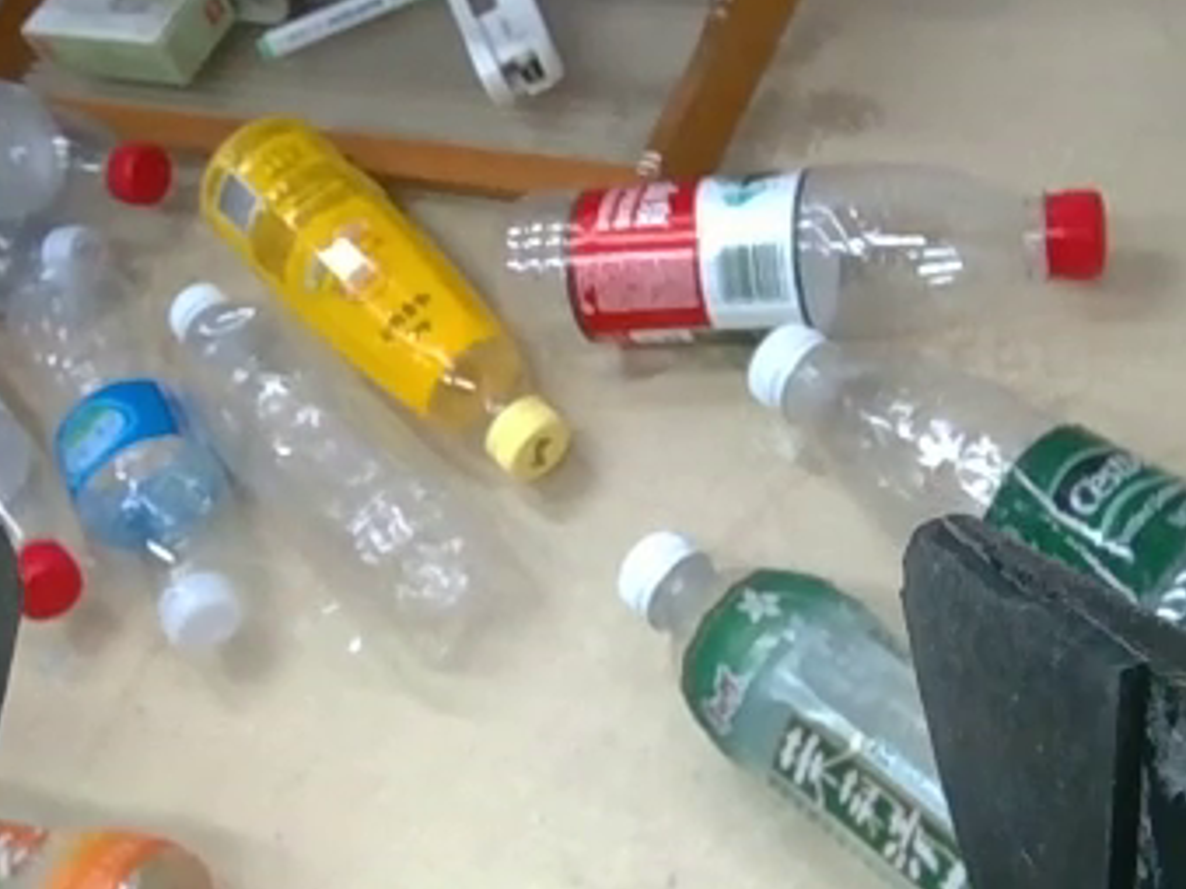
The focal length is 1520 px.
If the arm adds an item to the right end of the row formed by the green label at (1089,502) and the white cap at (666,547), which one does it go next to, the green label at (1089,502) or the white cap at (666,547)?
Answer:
The green label
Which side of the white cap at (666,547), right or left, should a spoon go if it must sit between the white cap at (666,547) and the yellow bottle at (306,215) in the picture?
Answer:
Left
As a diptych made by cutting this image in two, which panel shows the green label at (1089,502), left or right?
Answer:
Right
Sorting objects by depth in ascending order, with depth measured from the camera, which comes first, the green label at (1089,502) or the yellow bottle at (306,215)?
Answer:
The green label
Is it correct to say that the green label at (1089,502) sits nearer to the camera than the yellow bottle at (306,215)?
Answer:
Yes
